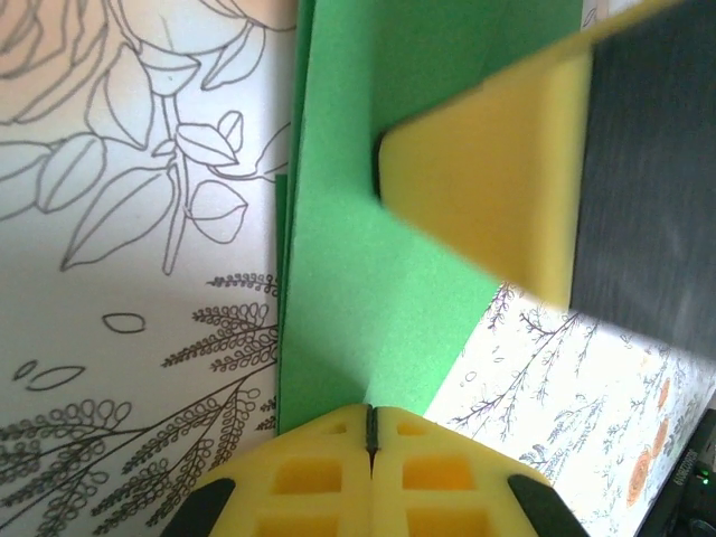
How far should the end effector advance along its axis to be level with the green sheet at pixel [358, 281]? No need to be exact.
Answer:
6 millimeters.
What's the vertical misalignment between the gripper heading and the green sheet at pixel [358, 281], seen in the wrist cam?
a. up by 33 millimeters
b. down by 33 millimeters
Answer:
a.
